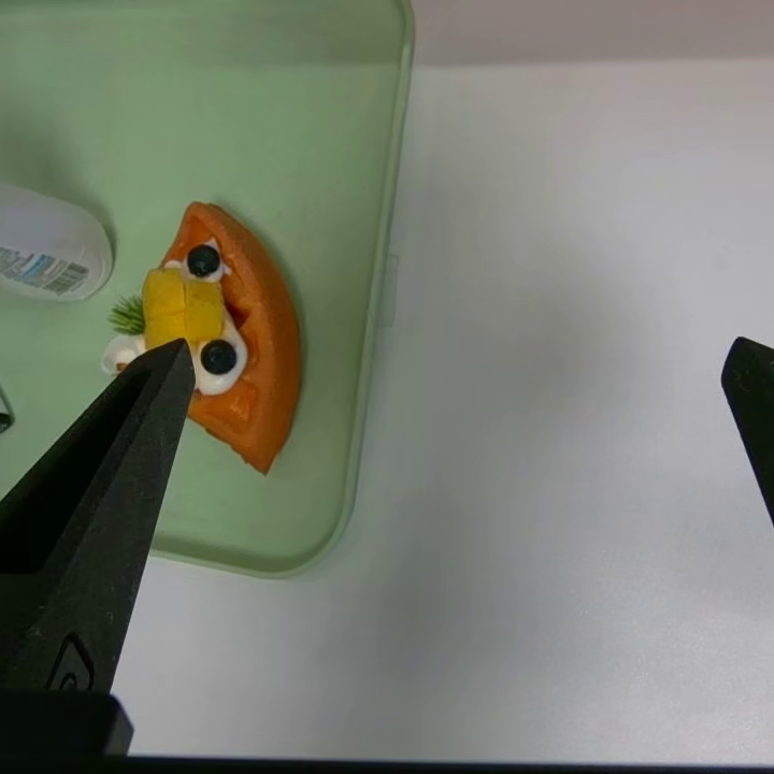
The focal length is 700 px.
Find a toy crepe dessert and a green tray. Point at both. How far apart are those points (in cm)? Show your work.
Toy crepe dessert: pixel (211, 302), depth ≈ 25.8 cm
Green tray: pixel (139, 105), depth ≈ 34.2 cm
Offset in the image plane ≈ 12.3 cm
Depth offset = 34.2 − 25.8 = 8.4 cm
Total distance = √(offset in the image plane² + depth offset²) = √(12.3² + 8.4²) = 14.9 cm
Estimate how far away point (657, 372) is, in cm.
26.7
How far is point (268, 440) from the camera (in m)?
0.275
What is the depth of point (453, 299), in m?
0.292
